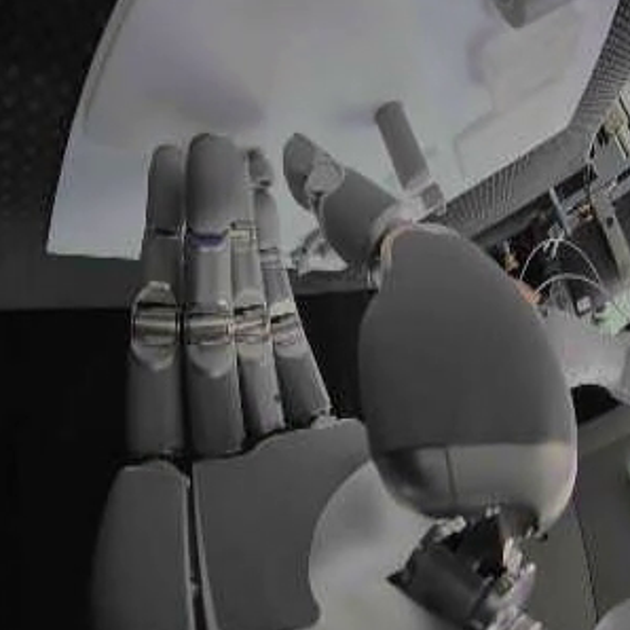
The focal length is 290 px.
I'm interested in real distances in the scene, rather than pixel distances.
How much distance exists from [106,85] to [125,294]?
0.724 feet

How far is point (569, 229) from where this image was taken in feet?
2.806

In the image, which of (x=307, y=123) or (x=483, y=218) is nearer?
(x=307, y=123)

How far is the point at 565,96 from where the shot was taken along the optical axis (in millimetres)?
173

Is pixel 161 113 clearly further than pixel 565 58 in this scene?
No

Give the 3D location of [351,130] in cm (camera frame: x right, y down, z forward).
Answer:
(2.0, -8.3, 14.3)

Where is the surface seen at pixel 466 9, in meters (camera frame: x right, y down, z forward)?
(0.072, -0.115, 0.088)

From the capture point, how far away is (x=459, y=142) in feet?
0.666

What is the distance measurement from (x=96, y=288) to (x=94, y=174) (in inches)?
5.96

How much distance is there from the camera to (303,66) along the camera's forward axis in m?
0.096

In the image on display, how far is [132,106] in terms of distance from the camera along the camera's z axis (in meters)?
0.081

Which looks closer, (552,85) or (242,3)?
(242,3)

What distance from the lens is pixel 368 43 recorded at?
95 millimetres

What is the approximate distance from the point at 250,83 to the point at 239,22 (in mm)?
25

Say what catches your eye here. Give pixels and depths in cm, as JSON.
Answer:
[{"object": "board", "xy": [301, 7], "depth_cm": 7.3}]

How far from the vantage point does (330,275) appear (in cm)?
49.7

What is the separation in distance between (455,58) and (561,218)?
122.2 centimetres

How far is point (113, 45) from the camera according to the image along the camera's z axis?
5.9 cm
